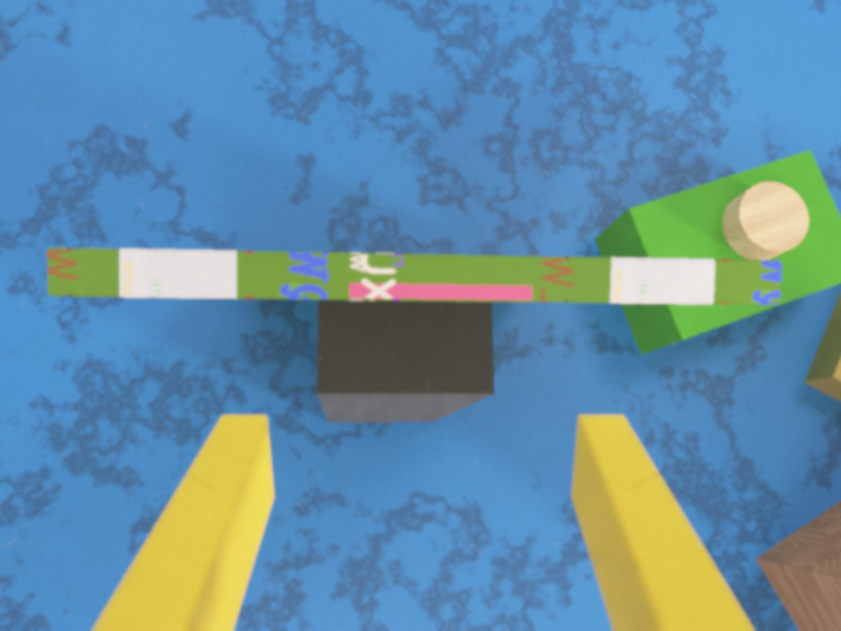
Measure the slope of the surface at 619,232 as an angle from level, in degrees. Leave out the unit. 90
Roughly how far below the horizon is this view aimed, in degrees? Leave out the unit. 78
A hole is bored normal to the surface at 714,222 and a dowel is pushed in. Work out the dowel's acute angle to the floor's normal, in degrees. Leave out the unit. 0
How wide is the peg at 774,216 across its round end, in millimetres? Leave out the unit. 34
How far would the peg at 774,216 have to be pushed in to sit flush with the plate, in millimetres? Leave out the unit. 17
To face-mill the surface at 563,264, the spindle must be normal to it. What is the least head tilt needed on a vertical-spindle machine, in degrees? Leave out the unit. 12
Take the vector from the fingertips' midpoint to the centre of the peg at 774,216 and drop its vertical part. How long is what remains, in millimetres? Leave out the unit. 217
